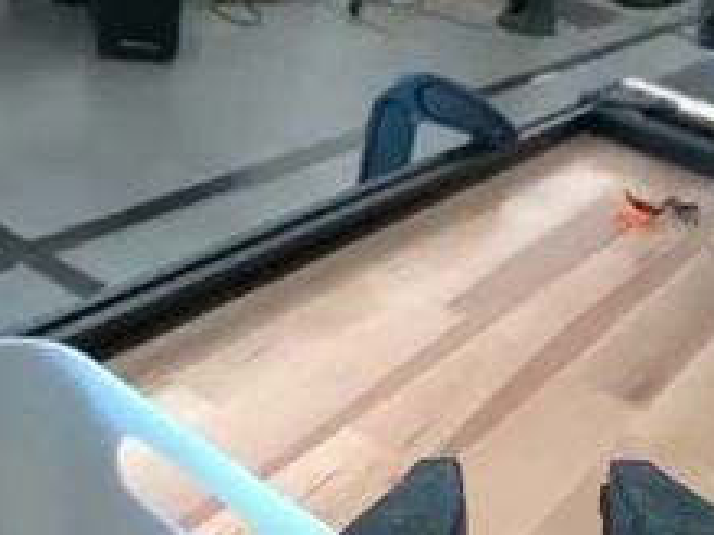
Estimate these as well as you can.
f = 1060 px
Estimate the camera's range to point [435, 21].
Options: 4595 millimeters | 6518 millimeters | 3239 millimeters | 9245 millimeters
4595 millimeters
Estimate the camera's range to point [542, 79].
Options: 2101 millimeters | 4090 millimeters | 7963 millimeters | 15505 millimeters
4090 millimeters
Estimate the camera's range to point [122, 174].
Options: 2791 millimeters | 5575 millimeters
2791 millimeters
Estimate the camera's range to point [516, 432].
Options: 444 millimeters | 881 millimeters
444 millimeters
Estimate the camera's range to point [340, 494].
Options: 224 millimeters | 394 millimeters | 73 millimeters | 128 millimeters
394 millimeters
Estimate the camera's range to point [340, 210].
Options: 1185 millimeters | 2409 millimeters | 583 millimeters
583 millimeters
